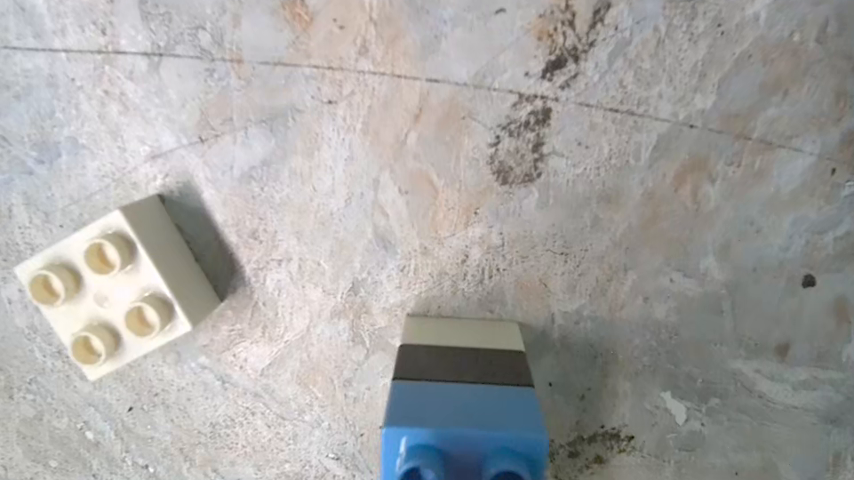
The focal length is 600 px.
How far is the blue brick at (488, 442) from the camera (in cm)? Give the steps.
Physical size ~ 3.3 cm
Opposite edges: (381, 442), (548, 442)
Size in pixels = 548 - 381 = 167 px
Depth = focal length * physical size / size in pixels = 600 * 3.3 / 167 = 11.9 cm
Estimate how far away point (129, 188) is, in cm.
15.6
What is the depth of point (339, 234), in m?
0.160
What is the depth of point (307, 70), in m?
0.147
